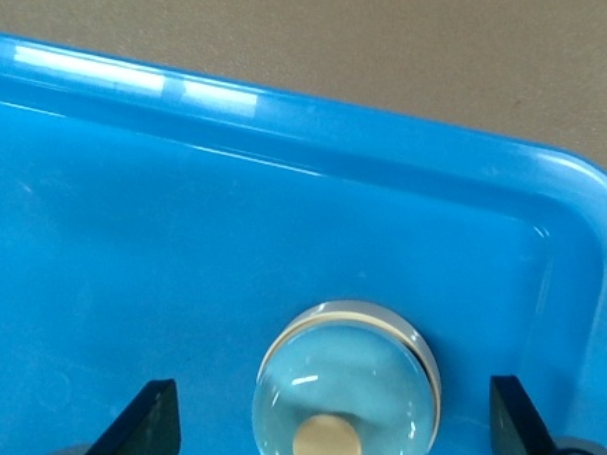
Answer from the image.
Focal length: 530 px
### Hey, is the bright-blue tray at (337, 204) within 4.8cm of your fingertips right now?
no

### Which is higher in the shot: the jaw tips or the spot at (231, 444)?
the jaw tips

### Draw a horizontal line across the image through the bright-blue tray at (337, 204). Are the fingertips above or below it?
below

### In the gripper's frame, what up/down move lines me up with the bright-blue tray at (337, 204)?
up 5.3cm

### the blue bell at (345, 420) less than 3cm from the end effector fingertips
yes

